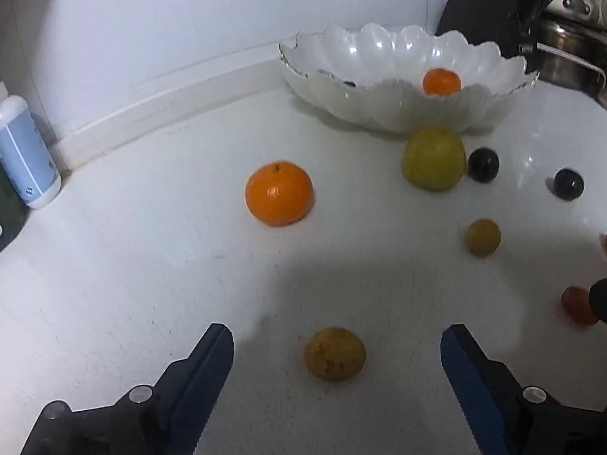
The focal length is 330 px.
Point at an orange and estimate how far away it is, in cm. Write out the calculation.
Position in the image: (281, 187)
Opposite edges: (246, 202), (312, 185)
Apparent size = sqrt((312 - 246)^2 + (202 - 185)^2) = 68 px
Physical size ≈ 4.4 cm
Depth = focal length * physical size / apparent size = 330 * 4.4 / 68 = 21.4 cm
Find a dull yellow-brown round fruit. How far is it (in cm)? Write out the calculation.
Position in the image: (335, 354)
Opposite edges: (314, 334), (355, 375)
Apparent size = sqrt((355 - 314)^2 + (375 - 334)^2) = 58 px
Physical size ≈ 2.6 cm
Depth = focal length * physical size / apparent size = 330 * 2.6 / 58 = 14.8 cm
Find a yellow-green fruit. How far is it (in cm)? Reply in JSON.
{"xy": [434, 157], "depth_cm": 22.3}
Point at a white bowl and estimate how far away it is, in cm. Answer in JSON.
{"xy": [365, 76], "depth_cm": 39.6}
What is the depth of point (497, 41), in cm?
35.9
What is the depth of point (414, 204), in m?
0.235
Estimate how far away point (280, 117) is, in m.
0.346
